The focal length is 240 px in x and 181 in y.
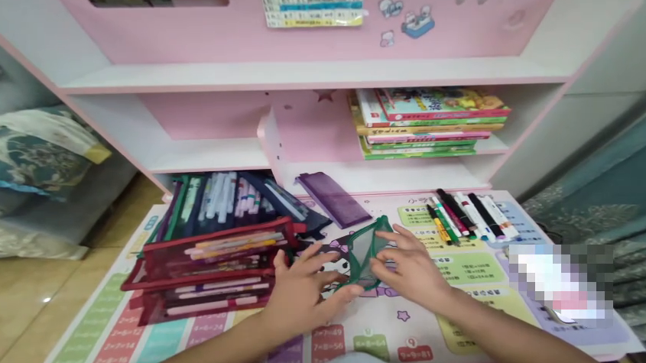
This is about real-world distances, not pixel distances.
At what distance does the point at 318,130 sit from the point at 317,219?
282mm

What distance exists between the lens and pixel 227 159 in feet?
1.733

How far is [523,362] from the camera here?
0.689ft

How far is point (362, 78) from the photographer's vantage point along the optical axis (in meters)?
0.451

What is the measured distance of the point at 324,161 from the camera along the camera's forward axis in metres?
0.643

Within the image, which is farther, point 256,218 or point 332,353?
point 256,218

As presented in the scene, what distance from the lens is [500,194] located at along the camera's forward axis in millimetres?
524

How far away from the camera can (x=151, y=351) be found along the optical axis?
29.8 centimetres

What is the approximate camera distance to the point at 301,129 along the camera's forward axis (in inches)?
23.09

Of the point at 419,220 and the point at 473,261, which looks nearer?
the point at 473,261

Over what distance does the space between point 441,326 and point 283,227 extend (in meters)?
0.321

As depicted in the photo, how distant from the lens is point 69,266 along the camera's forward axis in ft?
3.694

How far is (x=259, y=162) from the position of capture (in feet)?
1.686

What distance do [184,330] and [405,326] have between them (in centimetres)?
32.6

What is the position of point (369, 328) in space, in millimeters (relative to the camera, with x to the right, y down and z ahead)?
(68, 286, 304)

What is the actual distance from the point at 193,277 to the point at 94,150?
3.892ft

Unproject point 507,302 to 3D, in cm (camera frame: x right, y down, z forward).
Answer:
(29.4, 25.5, 32.4)

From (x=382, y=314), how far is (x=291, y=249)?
0.655 feet

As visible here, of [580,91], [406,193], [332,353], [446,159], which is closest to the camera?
[332,353]

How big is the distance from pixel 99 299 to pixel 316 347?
35.8 cm

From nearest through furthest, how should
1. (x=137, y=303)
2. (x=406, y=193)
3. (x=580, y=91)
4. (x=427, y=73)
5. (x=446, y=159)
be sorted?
(x=137, y=303) → (x=427, y=73) → (x=406, y=193) → (x=446, y=159) → (x=580, y=91)

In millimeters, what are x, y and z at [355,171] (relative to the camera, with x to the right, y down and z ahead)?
(83, -31, 609)
